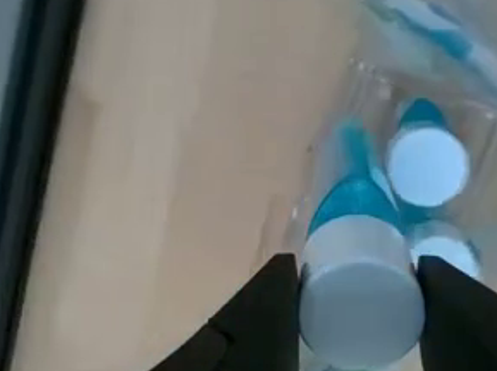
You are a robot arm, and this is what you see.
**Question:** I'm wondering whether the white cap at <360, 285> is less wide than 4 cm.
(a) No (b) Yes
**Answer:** b

